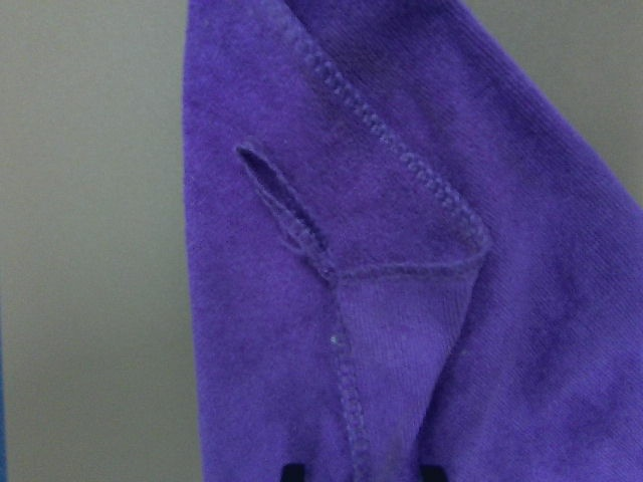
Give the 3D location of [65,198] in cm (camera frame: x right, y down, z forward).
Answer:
(-8.6, -1.4, 15.6)

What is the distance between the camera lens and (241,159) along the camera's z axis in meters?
0.140

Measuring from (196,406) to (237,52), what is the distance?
0.119 m

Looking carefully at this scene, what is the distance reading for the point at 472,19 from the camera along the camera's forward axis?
135 millimetres

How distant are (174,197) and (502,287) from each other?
0.111 metres

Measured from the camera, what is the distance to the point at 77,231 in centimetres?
15.8

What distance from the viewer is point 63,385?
0.545 feet

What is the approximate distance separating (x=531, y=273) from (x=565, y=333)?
0.079 feet

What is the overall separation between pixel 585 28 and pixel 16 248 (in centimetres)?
19.8

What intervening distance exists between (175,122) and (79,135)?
0.032m

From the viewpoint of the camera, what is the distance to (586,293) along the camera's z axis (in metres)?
0.148

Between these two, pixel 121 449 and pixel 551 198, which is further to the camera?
pixel 121 449

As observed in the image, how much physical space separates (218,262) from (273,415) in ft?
0.183

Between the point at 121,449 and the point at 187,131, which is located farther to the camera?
the point at 121,449

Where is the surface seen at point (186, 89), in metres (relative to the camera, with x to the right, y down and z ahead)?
(-0.042, -0.046, 0.142)

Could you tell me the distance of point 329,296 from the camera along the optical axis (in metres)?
0.150

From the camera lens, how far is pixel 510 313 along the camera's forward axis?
0.151 m

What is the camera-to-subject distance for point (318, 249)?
0.146 metres

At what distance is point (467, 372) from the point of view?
0.154 metres

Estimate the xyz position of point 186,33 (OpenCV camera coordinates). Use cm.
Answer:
(-4.1, -6.2, 14.0)
